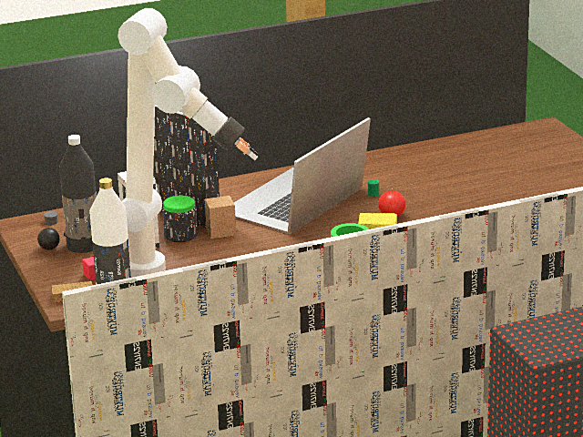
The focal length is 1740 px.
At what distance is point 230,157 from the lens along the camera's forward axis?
16.914 feet

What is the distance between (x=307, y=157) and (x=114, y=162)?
736 millimetres

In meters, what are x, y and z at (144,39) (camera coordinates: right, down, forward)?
(-0.347, -0.423, 4.104)

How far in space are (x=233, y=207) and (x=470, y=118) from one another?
113.5cm

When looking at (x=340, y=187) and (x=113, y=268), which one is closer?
(x=113, y=268)

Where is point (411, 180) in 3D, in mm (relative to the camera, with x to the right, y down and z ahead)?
(338, -107, 4901)

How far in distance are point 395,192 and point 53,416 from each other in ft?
4.450

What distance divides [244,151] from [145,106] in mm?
279

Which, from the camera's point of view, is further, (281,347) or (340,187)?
(340,187)

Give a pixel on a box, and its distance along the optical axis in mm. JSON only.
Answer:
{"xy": [220, 217], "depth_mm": 4582}

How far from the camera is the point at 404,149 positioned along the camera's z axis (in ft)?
16.723

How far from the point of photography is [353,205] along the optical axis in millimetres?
4765

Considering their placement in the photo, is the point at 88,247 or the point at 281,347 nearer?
the point at 281,347

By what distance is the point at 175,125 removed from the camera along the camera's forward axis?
4594mm

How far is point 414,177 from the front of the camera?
16.149 feet

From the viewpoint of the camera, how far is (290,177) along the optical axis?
4.915 meters

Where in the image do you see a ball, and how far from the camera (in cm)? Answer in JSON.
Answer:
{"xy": [48, 238], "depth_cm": 453.2}

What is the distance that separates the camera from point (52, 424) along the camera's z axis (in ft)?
17.379

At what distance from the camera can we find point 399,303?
4.300 metres
